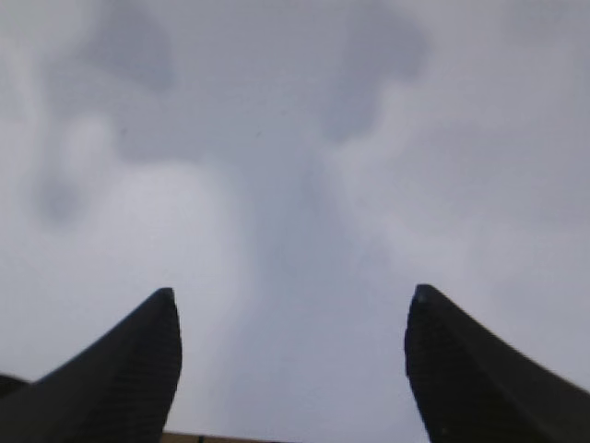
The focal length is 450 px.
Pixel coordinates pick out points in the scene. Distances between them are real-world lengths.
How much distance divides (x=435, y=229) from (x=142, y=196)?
14.3 centimetres

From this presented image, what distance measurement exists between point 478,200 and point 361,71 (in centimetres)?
9.1

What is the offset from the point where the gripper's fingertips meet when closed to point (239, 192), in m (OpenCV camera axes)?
(-0.025, -0.031, 0.084)

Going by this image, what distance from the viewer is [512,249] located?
24.5 cm

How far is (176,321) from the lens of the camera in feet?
0.365

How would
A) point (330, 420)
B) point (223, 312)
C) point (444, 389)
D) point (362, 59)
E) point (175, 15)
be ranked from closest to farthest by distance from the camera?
point (444, 389) → point (175, 15) → point (362, 59) → point (223, 312) → point (330, 420)

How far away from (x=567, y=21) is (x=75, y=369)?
0.781 feet

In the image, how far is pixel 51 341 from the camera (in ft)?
0.694

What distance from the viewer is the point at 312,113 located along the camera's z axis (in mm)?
199

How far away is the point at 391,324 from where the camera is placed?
0.807ft

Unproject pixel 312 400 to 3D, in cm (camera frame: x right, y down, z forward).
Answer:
(0.8, 10.9, 25.3)

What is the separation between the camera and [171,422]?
24.0cm

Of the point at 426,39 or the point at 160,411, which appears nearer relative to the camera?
the point at 160,411

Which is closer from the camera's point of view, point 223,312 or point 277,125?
point 277,125

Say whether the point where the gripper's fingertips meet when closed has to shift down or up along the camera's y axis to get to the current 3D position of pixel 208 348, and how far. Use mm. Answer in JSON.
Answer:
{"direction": "down", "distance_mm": 47}

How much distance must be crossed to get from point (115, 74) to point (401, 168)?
0.131 meters

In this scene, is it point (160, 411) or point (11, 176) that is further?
point (11, 176)

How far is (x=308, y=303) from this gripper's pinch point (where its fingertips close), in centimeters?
11.3

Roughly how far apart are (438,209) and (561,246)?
81 mm

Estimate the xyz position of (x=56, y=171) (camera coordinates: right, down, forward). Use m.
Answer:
(-0.098, -0.013, 0.187)

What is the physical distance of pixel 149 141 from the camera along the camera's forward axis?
0.622ft

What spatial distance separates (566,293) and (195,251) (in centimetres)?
21.0

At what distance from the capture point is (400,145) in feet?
0.698

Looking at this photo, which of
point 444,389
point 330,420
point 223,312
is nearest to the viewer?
point 444,389

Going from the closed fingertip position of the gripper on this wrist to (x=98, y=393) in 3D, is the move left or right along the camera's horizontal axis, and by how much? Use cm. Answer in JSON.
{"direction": "left", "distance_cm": 3.0}

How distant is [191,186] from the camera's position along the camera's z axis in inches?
7.85

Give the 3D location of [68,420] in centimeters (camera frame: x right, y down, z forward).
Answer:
(-3.2, 3.0, 6.4)
